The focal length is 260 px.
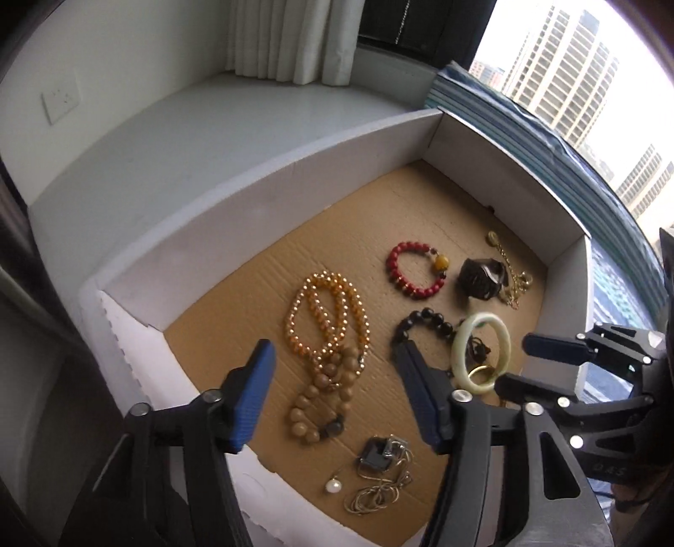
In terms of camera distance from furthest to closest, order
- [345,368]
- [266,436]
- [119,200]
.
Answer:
[119,200], [345,368], [266,436]

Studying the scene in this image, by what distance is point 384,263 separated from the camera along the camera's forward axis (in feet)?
0.87

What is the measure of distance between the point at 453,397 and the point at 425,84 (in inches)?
26.89

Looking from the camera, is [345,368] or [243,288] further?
[243,288]

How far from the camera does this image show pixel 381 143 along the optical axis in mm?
263

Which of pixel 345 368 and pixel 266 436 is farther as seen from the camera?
pixel 345 368

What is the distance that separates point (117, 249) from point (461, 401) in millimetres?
347

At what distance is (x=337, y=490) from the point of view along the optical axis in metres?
0.15

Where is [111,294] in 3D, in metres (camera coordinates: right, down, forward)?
(-0.142, 0.010, 0.120)

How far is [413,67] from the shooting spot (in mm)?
461

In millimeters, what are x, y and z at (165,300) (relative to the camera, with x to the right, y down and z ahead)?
(-133, 17, 174)

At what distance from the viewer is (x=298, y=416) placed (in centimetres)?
18.1

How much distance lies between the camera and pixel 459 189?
14.33 inches

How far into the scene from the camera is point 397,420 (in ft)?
0.62

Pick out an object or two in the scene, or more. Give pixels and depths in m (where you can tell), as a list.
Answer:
- white ledge (189,139): 0.348 m
- white box (236,197): 0.165 m
- dark bead bracelet (426,326)
- thin chain (371,475)
- red bead bracelet (415,269)
- gold bead necklace (326,314)

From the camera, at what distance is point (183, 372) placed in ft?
0.58

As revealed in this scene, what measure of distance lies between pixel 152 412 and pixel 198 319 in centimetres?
15.3

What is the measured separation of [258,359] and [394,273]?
0.606ft
